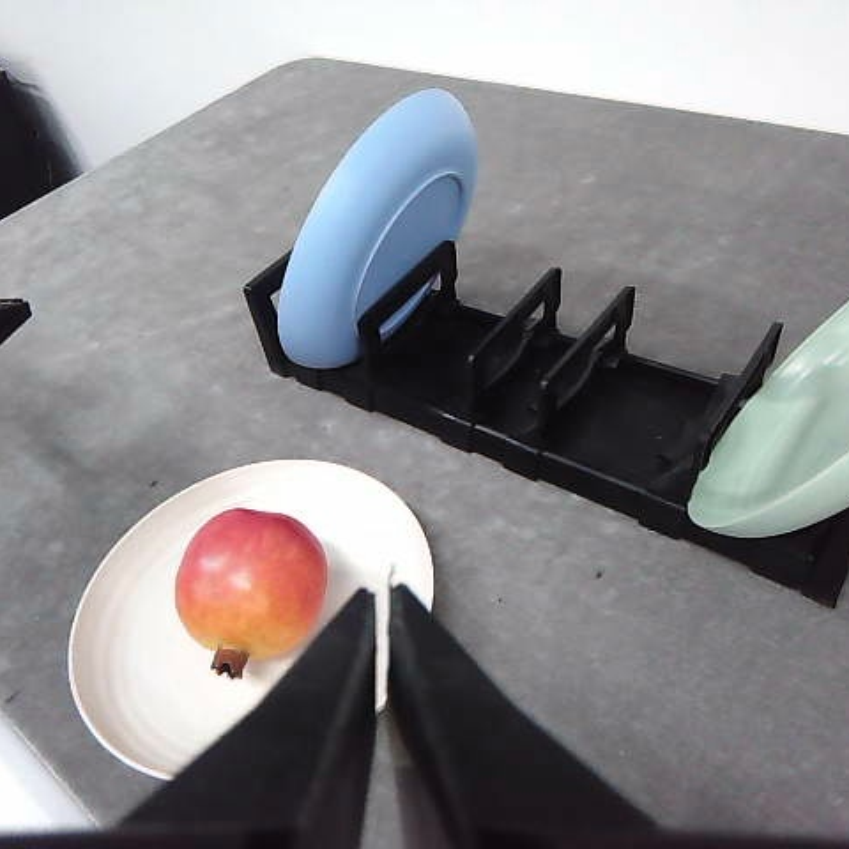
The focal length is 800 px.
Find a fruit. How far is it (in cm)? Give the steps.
Location: (252, 575)
Endpoints: (187, 626), (317, 541)
Span in the image = √((317 - 187)² + (626 - 541)²) = 155 px
Actual span ≈ 7.8 cm
Distance from the camera = focal length · actual span / span in the image = 800 · 7.8 / 155 = 40.3 cm
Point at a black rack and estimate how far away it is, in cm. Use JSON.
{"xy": [579, 414], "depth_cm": 51.9}
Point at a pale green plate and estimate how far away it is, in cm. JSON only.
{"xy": [837, 420], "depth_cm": 43.2}
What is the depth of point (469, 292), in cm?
64.8
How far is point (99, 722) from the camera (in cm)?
40.3
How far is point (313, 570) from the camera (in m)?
0.413
